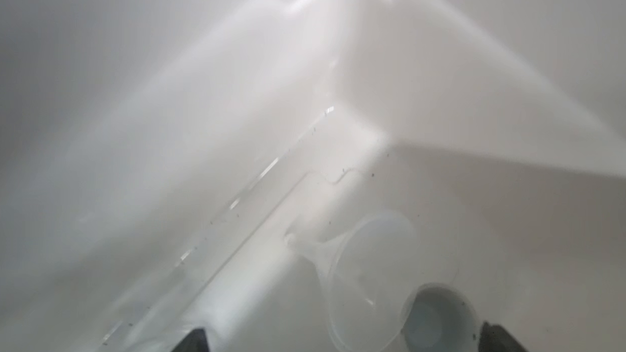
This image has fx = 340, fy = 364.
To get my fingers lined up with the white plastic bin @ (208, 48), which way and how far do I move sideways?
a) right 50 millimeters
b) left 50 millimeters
b
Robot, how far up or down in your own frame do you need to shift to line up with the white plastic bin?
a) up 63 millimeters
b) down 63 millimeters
a
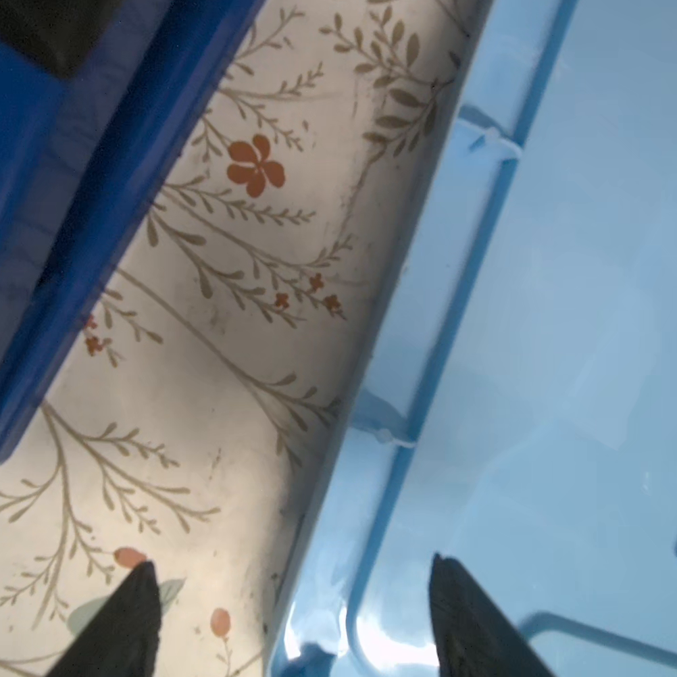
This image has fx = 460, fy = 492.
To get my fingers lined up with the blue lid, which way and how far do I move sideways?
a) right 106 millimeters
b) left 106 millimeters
a
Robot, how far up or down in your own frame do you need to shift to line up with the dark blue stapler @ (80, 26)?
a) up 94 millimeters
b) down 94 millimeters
a
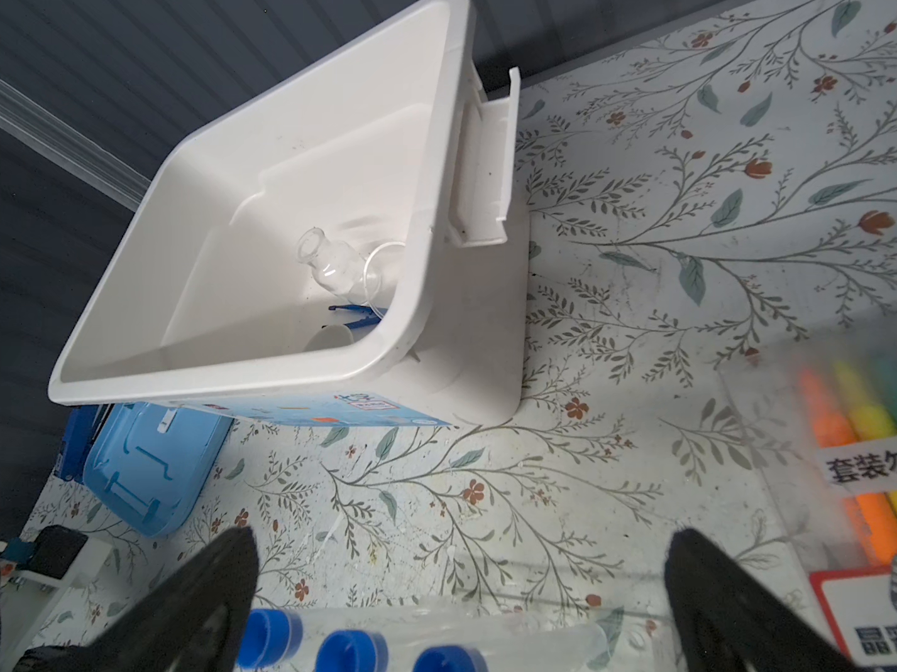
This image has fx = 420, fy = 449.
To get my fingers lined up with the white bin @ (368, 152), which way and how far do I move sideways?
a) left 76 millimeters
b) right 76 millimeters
a
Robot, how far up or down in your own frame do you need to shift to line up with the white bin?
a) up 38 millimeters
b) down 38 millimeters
a
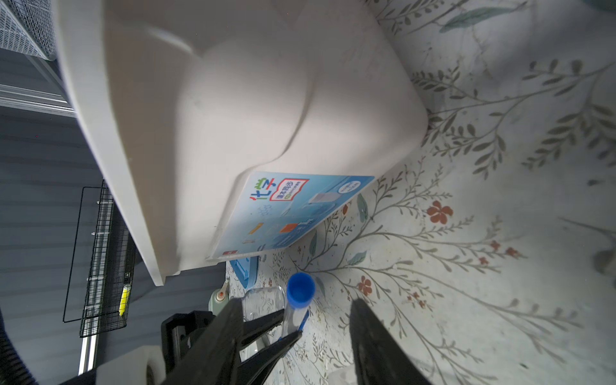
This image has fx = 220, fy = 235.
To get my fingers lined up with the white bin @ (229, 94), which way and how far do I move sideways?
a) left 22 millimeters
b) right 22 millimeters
a
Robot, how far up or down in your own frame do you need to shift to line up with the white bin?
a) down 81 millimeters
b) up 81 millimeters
b
